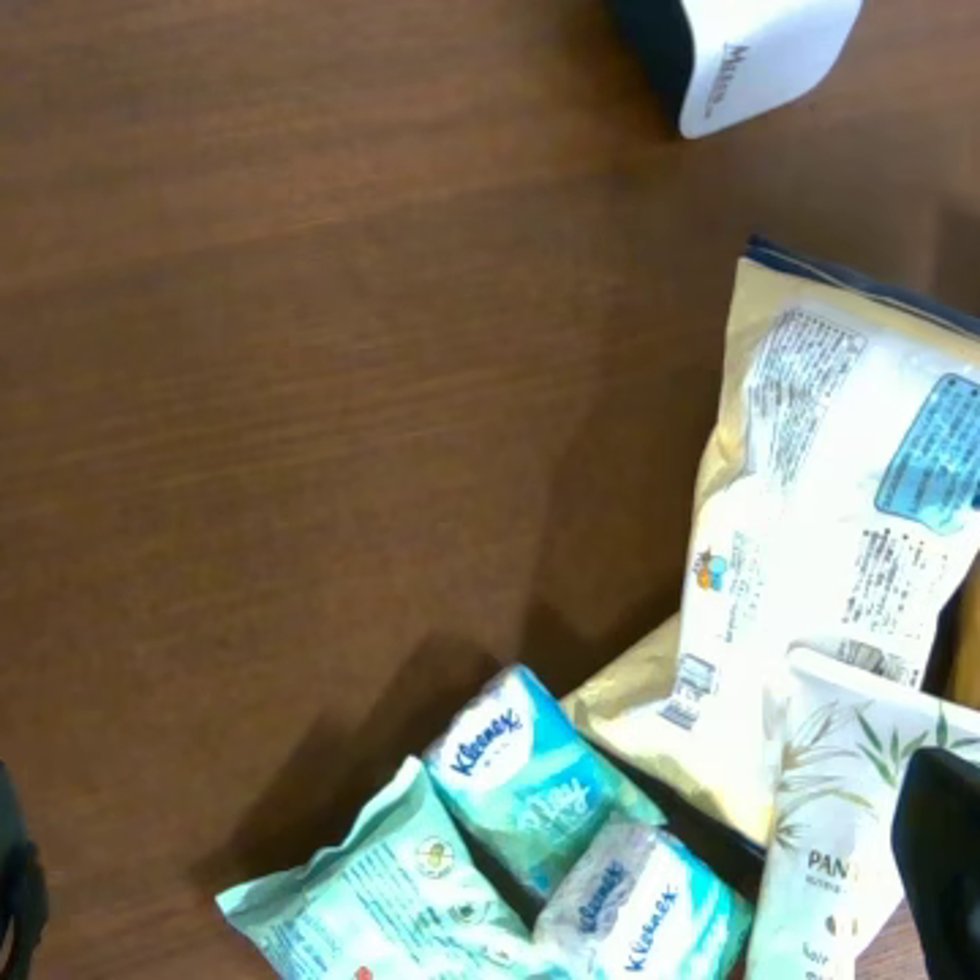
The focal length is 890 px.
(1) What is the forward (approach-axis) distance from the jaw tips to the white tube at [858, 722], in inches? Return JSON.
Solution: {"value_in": 6.5}
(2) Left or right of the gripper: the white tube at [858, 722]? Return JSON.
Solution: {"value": "right"}
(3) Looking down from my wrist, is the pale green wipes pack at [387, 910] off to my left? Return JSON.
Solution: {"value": true}
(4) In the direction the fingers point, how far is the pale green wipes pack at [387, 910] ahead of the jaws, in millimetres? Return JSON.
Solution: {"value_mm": 127}
